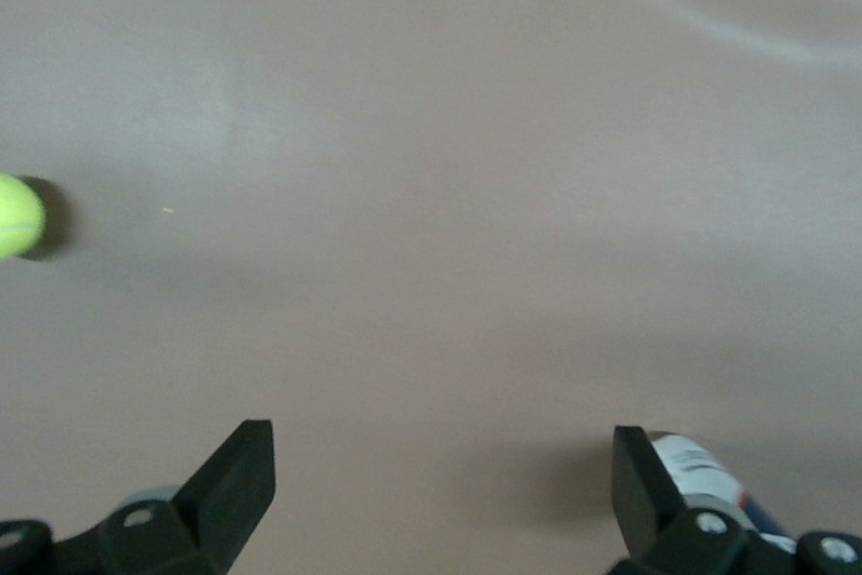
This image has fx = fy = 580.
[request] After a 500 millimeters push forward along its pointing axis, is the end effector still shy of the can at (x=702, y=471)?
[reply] no
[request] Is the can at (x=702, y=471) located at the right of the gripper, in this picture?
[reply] yes
